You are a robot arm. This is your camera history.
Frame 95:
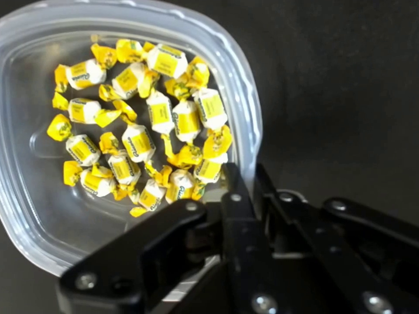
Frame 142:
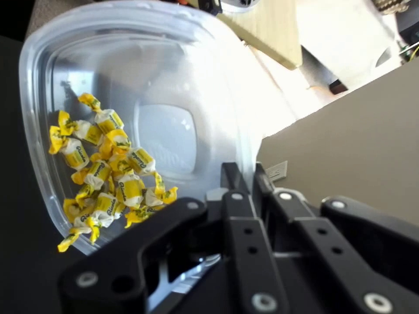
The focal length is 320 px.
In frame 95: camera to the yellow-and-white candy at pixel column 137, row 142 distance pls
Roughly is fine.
about 20 centimetres
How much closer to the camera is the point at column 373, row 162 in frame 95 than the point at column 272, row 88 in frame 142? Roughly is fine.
186 centimetres
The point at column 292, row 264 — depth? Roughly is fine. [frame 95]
about 10 centimetres
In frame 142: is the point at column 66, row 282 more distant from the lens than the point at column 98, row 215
no
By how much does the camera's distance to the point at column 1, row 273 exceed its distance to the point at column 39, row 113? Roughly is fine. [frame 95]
about 13 centimetres
